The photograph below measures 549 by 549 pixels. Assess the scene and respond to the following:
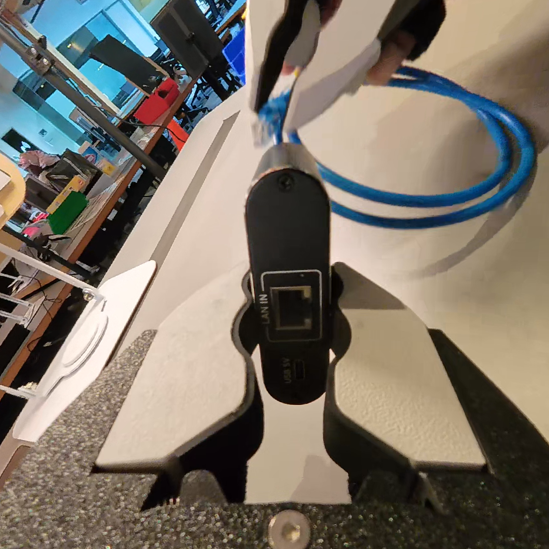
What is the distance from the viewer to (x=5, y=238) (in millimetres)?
1872

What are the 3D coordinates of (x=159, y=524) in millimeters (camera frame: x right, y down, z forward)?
(-16, 36, 49)

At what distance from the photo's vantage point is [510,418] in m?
0.066

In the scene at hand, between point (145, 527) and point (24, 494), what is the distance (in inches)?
0.95

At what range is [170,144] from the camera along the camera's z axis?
7.220 feet

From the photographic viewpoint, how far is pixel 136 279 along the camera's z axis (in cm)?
45.7

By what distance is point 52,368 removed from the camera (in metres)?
0.465

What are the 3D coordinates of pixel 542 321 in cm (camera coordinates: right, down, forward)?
(10.5, 1.9, 13.0)

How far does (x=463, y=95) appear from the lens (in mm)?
207

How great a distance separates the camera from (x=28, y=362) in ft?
4.686

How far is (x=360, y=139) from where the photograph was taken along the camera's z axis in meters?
0.305

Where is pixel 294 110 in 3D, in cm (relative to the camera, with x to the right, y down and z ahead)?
(1.0, -7.8, 17.4)

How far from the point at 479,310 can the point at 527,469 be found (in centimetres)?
10.4

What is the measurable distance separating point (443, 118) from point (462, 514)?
25.9cm

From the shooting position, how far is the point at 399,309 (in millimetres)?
99
